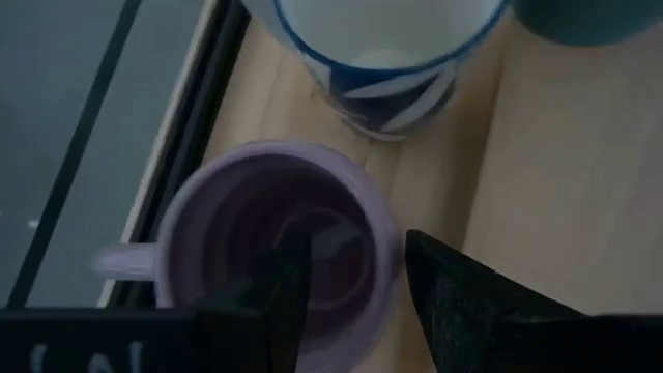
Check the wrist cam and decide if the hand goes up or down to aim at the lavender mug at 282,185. Up
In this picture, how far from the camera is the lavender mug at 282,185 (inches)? 5.0 inches
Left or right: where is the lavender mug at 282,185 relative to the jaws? Left
